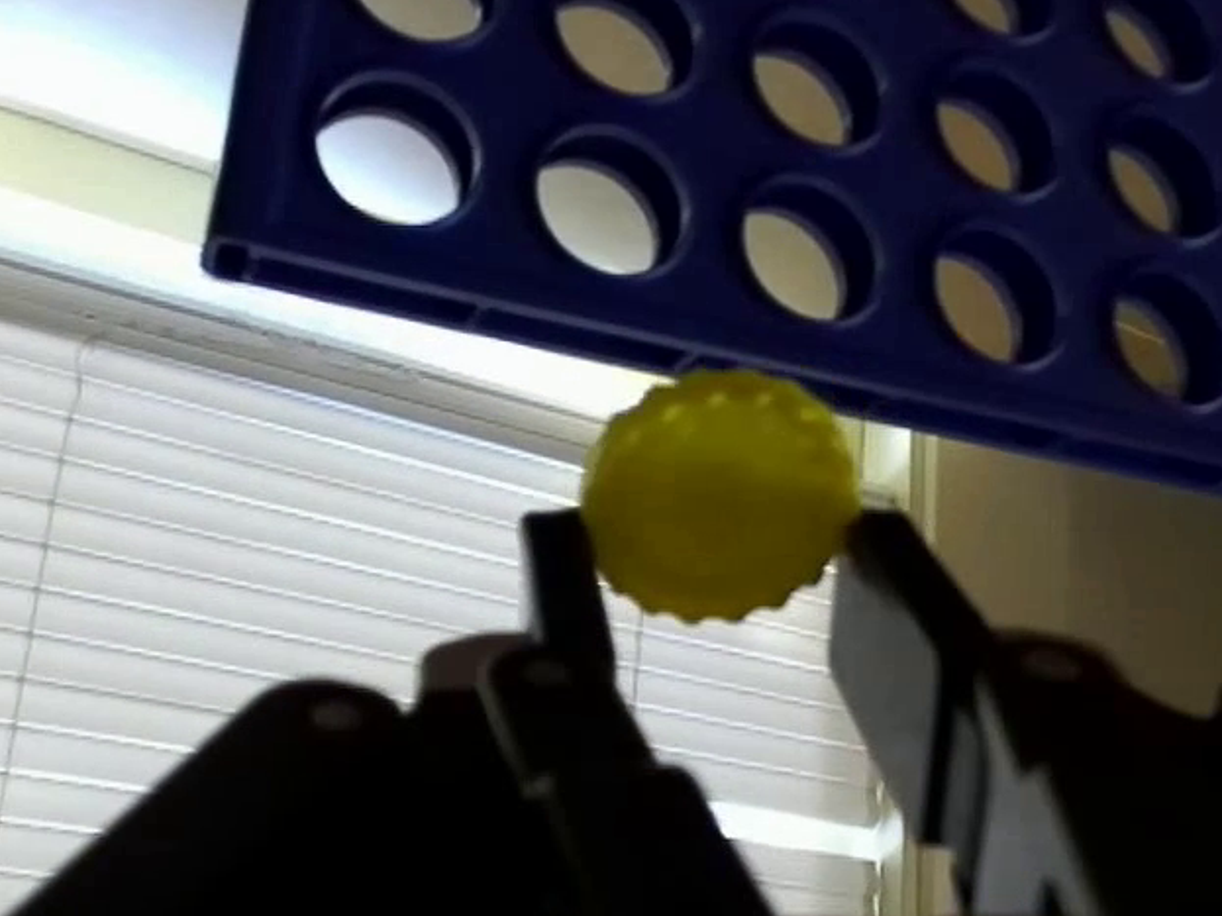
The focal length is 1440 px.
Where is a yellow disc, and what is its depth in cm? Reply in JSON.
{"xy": [720, 467], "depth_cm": 15.9}
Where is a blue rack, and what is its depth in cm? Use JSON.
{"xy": [966, 89], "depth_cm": 25.6}
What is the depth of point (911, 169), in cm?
24.1
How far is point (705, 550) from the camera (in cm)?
16.3
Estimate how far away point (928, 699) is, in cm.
13.6
